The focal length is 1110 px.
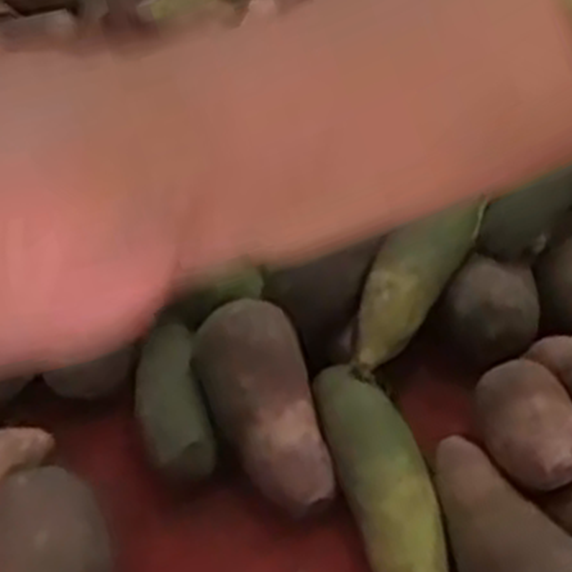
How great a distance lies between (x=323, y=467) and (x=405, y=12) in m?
0.54

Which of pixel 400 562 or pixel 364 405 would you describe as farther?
pixel 364 405

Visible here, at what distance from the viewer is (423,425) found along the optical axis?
86.4 cm

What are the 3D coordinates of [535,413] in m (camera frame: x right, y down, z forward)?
(0.168, 0.086, 0.741)

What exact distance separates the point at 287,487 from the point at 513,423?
0.539ft

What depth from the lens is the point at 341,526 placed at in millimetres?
796

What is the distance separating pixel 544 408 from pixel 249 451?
0.676 ft

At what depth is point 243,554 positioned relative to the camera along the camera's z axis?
2.539 feet

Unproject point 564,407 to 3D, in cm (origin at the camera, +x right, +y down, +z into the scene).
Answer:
(19.2, 8.4, 75.3)

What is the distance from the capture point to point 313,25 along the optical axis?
278 mm

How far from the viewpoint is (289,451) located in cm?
78.7

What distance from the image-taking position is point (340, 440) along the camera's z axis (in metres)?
0.79

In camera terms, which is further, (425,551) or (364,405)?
(364,405)

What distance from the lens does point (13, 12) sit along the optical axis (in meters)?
1.20

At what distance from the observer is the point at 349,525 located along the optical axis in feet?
2.61

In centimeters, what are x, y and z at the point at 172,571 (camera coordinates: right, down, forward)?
(-7.5, 19.1, 75.2)

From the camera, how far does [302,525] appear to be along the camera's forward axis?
79.1 centimetres

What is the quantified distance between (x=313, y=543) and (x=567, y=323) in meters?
0.26

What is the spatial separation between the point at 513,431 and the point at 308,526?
6.44 inches
